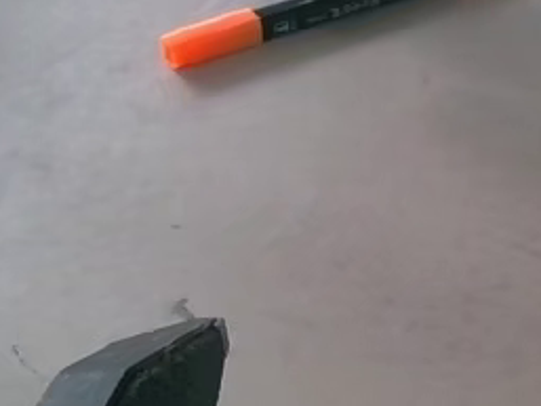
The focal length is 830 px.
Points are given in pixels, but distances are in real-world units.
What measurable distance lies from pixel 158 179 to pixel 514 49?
0.127m

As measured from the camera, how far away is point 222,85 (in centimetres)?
25.8

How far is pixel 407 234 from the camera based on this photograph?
21.3 centimetres

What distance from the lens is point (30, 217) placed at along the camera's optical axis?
0.218 m

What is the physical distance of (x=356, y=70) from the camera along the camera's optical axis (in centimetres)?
26.4

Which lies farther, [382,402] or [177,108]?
[177,108]

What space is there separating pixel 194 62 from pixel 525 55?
106 mm

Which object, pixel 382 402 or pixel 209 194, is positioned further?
pixel 209 194

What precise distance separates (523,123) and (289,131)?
2.77 inches

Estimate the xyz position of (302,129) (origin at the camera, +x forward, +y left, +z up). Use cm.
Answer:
(24.4, -1.0, 2.1)

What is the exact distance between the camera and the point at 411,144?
0.783 feet

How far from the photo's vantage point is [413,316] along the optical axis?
0.637ft

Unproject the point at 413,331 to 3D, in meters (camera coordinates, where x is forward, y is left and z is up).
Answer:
(0.191, -0.033, -0.030)

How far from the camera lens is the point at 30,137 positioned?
24.1 centimetres

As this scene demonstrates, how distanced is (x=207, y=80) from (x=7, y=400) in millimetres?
117

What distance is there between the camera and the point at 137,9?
0.936 ft

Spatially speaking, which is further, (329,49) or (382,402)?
(329,49)

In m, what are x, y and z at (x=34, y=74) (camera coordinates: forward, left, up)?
(0.261, 0.066, 0.036)

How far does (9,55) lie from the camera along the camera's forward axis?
267mm

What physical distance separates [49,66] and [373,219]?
0.110m
